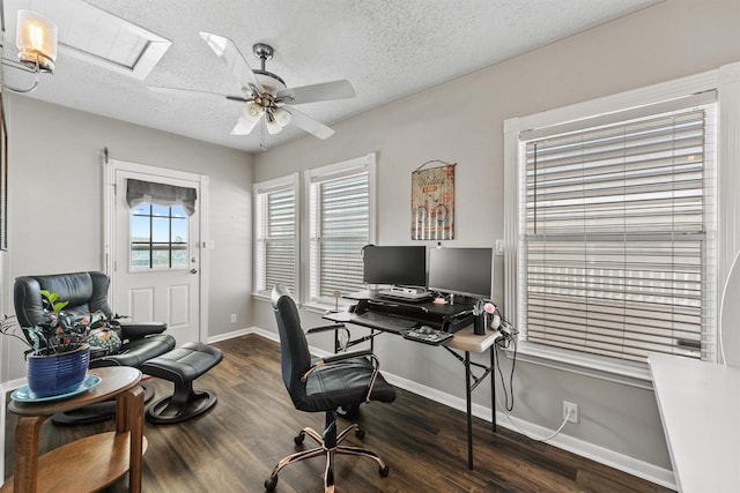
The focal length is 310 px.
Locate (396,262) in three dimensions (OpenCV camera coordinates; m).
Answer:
(0.22, 0.14, 2.65)

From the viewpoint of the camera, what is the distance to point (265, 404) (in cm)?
259

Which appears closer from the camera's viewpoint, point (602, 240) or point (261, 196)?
point (602, 240)

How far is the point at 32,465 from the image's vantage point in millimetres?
1273

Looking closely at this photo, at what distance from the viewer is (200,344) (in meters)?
2.78

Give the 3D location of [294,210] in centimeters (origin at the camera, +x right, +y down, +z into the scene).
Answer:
(-98, -46, 402)

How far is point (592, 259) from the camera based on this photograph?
1.99 metres

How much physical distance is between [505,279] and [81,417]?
3.26 meters

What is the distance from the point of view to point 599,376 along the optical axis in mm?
1914

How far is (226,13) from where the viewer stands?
182 cm

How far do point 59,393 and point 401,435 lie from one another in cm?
190

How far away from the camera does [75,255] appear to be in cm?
315

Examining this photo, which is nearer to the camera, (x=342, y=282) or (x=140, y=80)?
(x=140, y=80)

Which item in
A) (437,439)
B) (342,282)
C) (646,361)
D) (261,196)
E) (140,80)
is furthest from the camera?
(261,196)

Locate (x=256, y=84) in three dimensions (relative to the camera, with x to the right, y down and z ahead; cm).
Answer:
(-69, -98, 189)

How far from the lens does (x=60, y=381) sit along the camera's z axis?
1.40 metres

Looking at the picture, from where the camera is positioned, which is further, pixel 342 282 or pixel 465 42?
pixel 342 282

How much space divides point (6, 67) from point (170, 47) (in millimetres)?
1331

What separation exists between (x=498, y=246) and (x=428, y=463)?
151 centimetres

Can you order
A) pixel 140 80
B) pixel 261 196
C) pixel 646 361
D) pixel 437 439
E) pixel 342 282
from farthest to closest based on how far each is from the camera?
pixel 261 196, pixel 342 282, pixel 140 80, pixel 437 439, pixel 646 361

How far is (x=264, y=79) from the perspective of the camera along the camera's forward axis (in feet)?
6.23

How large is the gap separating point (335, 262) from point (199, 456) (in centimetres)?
210

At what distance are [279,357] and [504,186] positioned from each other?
301 centimetres
